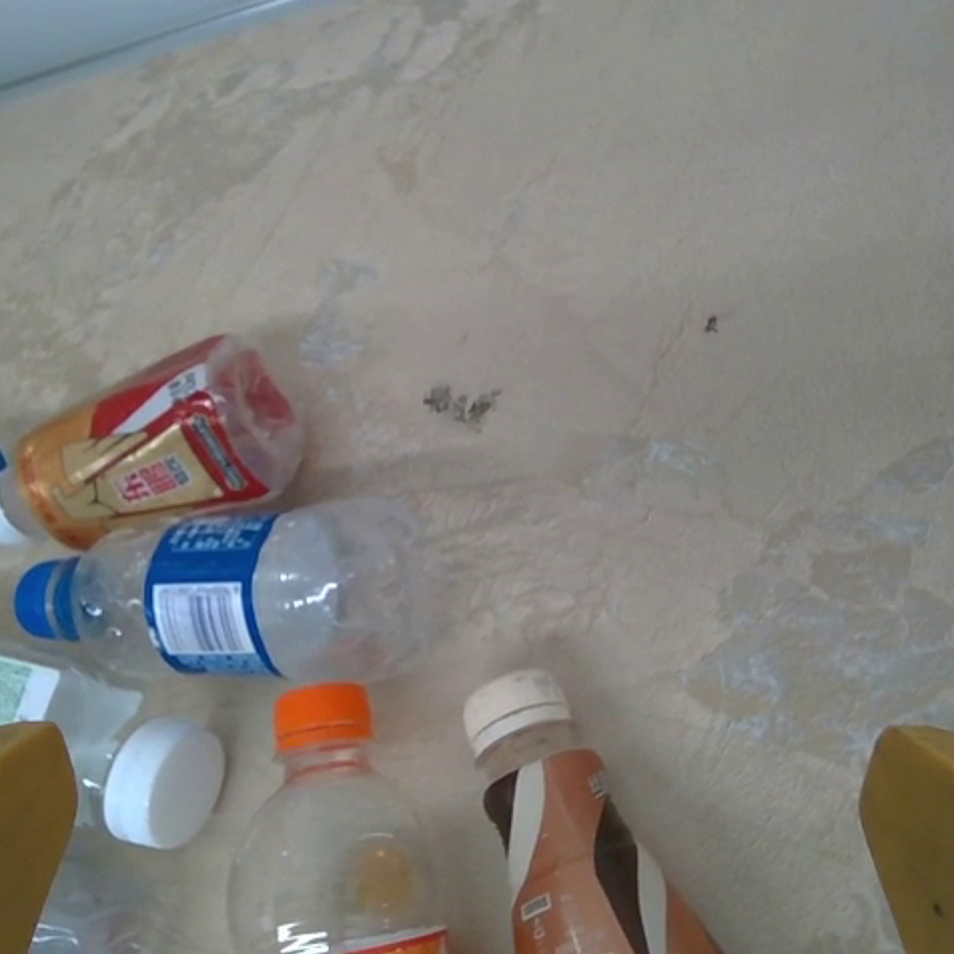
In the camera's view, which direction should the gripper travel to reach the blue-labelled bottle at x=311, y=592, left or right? left
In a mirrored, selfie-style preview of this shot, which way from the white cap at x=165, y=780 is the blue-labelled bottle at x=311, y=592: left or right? left
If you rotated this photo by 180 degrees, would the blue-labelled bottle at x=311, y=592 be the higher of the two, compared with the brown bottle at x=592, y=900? no
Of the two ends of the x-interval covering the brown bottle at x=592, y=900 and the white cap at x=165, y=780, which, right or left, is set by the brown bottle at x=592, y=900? right
